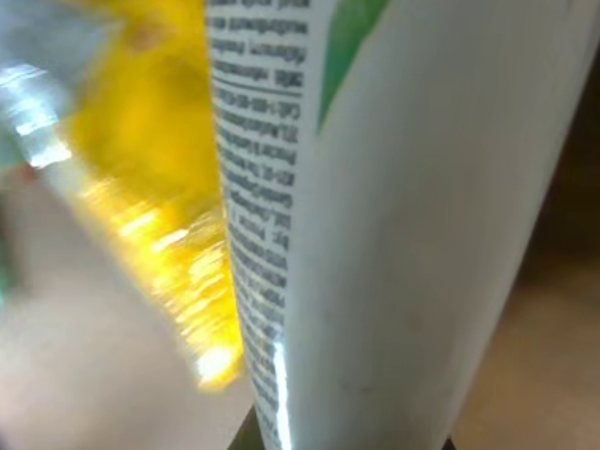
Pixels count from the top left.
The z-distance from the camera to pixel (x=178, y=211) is 13.3 centimeters.
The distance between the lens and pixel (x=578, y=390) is 10.1 centimeters.
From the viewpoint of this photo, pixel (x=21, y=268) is 31.8 centimeters away.
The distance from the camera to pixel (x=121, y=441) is 28.0 centimeters.
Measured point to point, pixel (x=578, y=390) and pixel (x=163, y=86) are 11.6 centimeters apart.
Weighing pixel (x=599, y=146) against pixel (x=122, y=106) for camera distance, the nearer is pixel (x=599, y=146).
